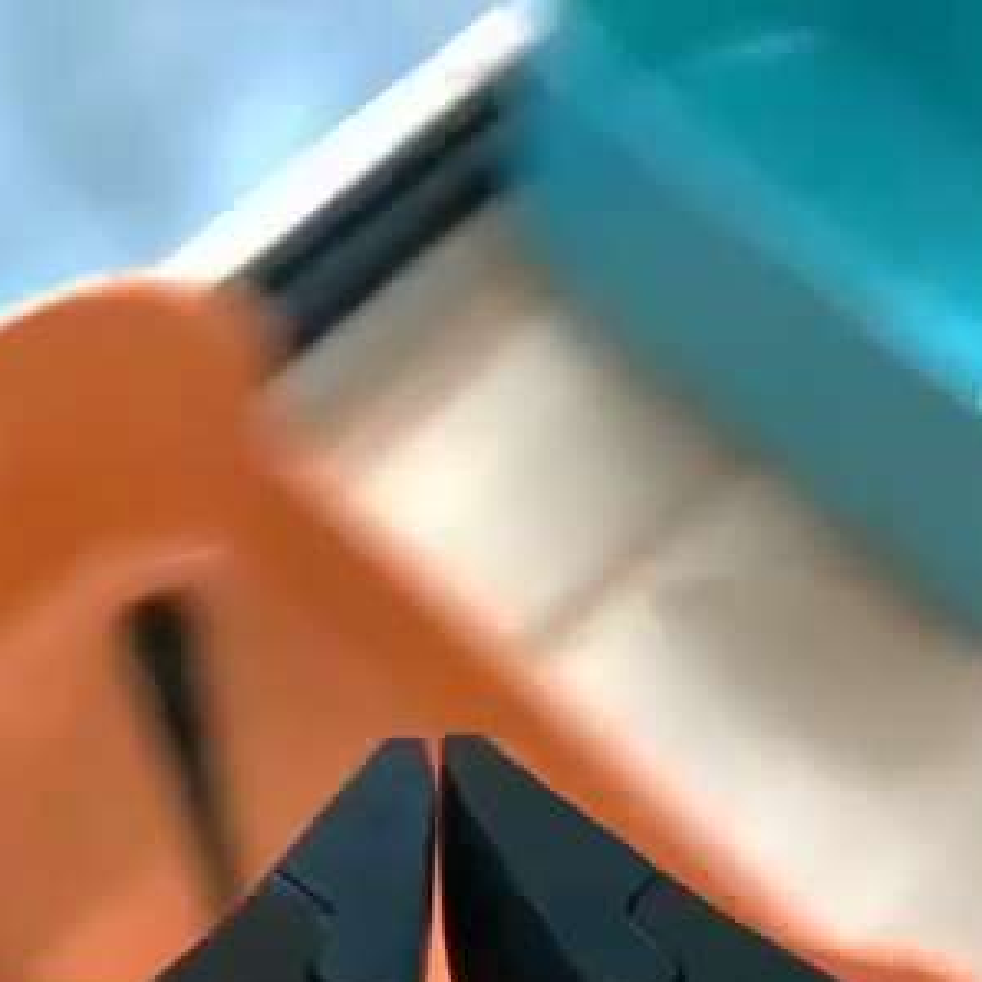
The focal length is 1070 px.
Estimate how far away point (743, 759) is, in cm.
23.0
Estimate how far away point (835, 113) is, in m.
0.287
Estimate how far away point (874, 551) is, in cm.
24.3
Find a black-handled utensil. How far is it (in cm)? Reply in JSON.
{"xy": [159, 621], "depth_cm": 22.8}
